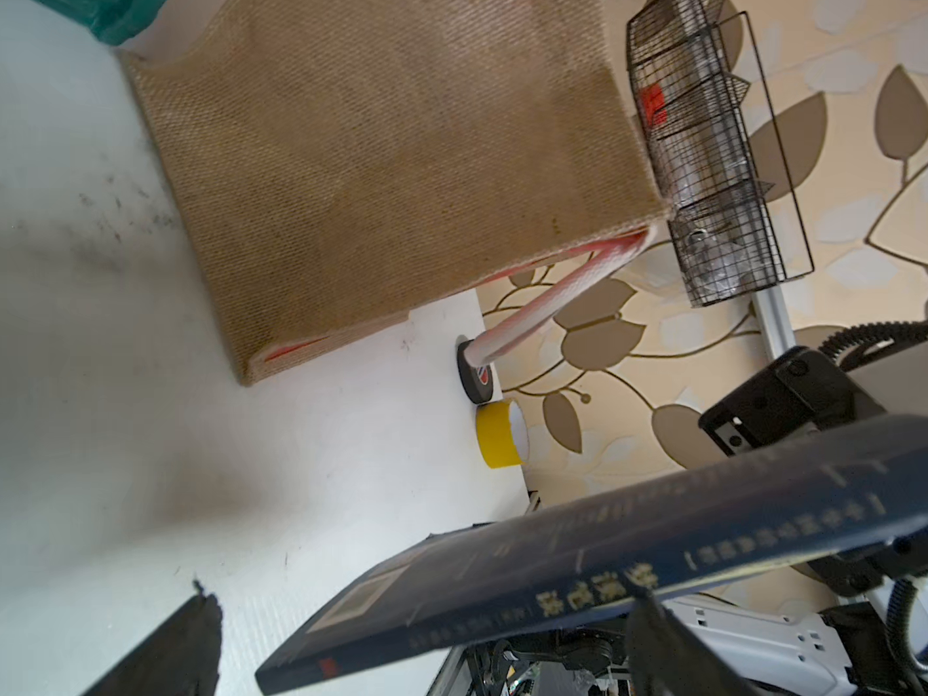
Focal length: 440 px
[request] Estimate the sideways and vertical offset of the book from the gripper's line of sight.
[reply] Shift 4.1 cm to the right and 1.1 cm up.
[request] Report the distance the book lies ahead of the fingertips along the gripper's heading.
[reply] Approximately 0.6 cm.
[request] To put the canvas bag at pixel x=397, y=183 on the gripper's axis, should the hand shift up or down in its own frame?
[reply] In gripper coordinates, the vertical direction toward the canvas bag at pixel x=397, y=183 is up.
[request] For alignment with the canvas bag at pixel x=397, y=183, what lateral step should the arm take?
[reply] It comes to 1.5 cm to the left.
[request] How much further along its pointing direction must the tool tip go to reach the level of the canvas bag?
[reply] Looks like 19.7 cm.
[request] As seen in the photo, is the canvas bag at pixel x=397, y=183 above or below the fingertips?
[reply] In the photo, the canvas bag at pixel x=397, y=183 is above the fingertips.
